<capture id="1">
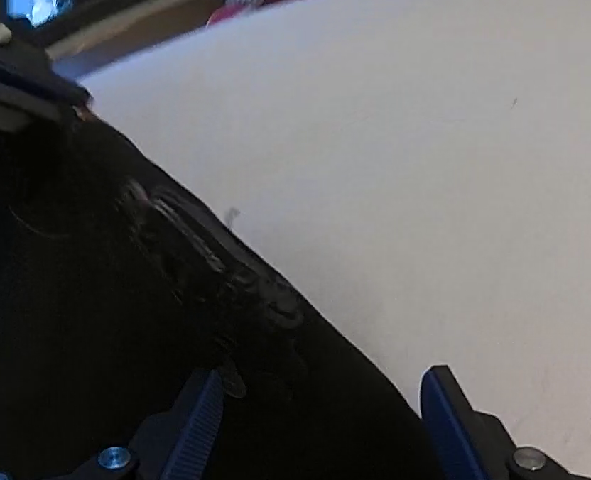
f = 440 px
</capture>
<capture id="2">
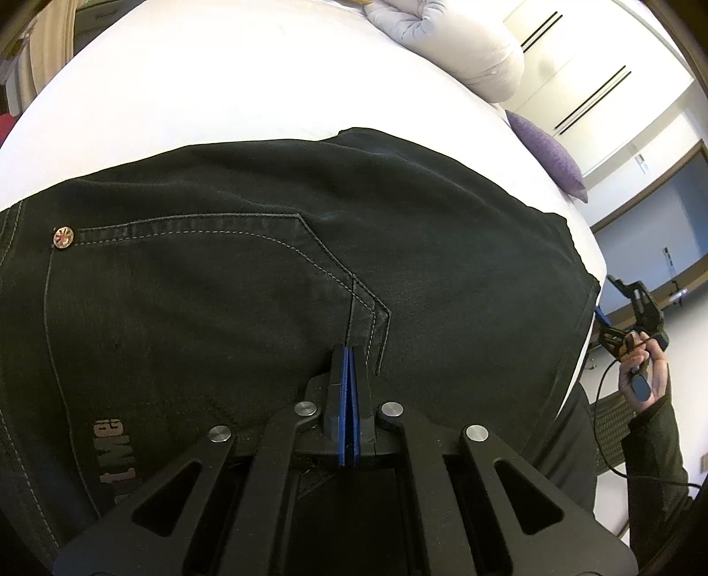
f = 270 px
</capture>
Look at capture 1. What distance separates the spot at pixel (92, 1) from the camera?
~126.8 centimetres
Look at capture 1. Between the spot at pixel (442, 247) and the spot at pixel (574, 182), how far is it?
~12.8 centimetres
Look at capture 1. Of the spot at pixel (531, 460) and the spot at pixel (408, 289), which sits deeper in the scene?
The spot at pixel (408, 289)
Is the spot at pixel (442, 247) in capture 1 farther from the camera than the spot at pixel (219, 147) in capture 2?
Yep
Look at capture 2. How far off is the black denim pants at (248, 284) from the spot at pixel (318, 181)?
~8.2 centimetres
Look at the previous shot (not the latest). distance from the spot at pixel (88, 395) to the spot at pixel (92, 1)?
~156.5 centimetres
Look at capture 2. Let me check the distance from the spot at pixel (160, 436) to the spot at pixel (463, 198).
~25.3 centimetres
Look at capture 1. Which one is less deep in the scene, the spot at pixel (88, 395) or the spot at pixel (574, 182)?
The spot at pixel (88, 395)
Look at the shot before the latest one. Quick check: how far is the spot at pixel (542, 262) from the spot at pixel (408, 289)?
~9.2 centimetres
